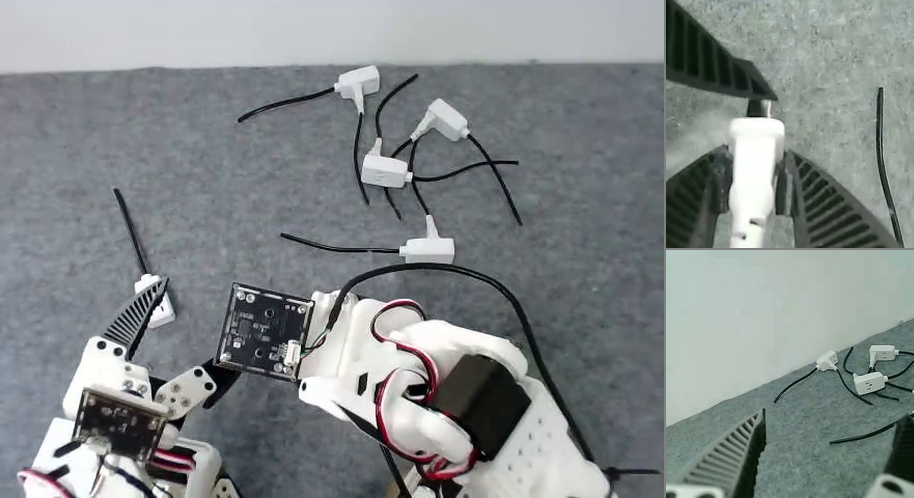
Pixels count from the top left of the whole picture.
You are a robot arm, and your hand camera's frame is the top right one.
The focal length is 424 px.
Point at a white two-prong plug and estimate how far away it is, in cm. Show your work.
Position in the image: (755, 186)
Opposite edges: (728, 204), (774, 206)
Size in the image = sqrt((774 - 728)^2 + (206 - 204)^2) = 46 px
Real size ≈ 1.3 cm
Distance = focal length * real size / size in the image = 424 * 1.3 / 46 = 12.0 cm
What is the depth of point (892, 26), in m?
0.382
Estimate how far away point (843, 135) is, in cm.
34.2
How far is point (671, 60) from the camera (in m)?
0.097
